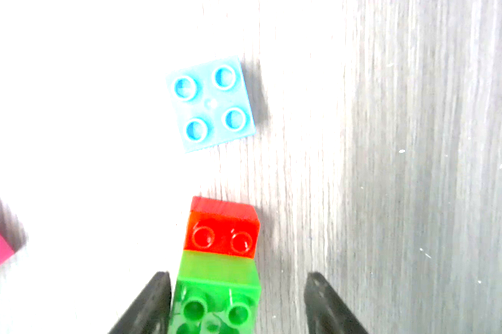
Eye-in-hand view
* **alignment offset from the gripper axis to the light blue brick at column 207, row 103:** left 0.018 meters / up 0.052 meters
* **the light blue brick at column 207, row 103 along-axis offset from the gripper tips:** 0.037 meters
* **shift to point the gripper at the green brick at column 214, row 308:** left 0.012 meters / down 0.003 meters
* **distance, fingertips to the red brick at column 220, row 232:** 0.022 meters
